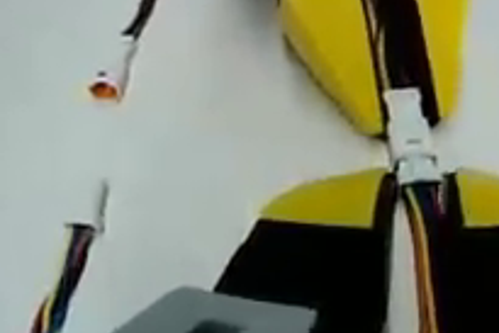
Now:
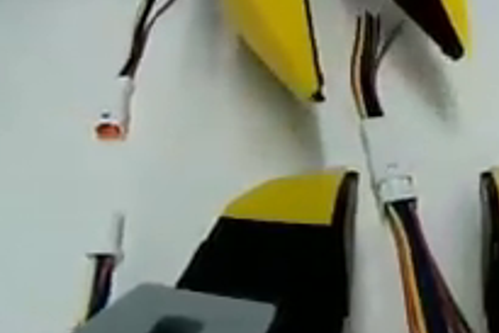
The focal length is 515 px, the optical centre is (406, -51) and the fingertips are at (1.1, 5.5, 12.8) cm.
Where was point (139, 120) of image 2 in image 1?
[138, 82]
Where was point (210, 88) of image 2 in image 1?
[219, 54]
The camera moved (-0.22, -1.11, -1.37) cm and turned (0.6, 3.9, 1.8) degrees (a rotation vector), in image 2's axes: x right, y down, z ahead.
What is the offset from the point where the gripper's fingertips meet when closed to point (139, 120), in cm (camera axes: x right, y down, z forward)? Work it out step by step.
Same point in image 1: (138, 82)
Lens distortion: too large to triangulate
Estimated depth: about 15.8 cm
Right of the camera: about -9.5 cm
Down from the camera: about 6.1 cm
From the fingertips = (right, down, depth) - fingertips = (-9.5, 6.1, 15.8) - (1.1, 5.5, 12.8) = (-10.6, 0.6, 3.0) cm
Would the fingertips close on that exact spot? no
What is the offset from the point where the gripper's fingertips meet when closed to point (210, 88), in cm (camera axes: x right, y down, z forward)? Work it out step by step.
Same point in image 1: (219, 54)
Lens distortion: too large to triangulate
Estimated depth: about 17.7 cm
Right of the camera: about -7.3 cm
Down from the camera: about 5.2 cm
From the fingertips = (right, down, depth) - fingertips = (-7.3, 5.2, 17.7) - (1.1, 5.5, 12.8) = (-8.4, -0.3, 4.9) cm
Would the fingertips close on that exact spot? no
